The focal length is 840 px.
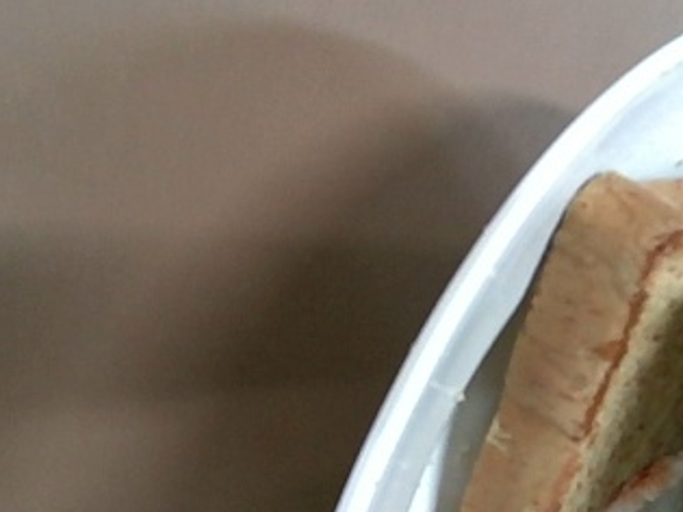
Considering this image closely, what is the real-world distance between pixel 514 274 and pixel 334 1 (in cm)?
7.3

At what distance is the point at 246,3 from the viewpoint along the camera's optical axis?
0.15 metres

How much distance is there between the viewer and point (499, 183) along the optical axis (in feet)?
0.70

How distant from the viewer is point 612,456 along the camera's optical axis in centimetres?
13.8

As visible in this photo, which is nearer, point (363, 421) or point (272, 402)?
point (272, 402)

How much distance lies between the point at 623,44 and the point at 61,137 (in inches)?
6.60

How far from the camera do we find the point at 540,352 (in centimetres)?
13.3

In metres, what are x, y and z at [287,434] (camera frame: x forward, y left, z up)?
(0.177, 0.011, -0.038)

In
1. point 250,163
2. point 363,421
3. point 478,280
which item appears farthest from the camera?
point 363,421

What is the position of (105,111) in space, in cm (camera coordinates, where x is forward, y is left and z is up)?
(13.8, 3.7, 2.2)

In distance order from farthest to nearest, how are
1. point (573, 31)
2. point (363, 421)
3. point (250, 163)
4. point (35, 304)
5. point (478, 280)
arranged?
point (573, 31) → point (363, 421) → point (250, 163) → point (35, 304) → point (478, 280)

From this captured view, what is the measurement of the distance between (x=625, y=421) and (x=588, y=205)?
1.47 inches

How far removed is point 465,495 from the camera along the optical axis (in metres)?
0.14

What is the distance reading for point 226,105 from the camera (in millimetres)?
154

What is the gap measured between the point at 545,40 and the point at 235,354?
114 mm

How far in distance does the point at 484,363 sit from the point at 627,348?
27mm

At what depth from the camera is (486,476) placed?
138 millimetres

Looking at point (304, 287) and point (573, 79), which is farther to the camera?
point (573, 79)

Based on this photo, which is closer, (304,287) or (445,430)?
(445,430)

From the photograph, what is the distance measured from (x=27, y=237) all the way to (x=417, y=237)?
9.0 centimetres

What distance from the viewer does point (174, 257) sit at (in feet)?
0.49

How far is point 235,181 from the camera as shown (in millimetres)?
157

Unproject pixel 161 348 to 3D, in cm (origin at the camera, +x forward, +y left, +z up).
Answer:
(15.2, 3.2, -1.7)
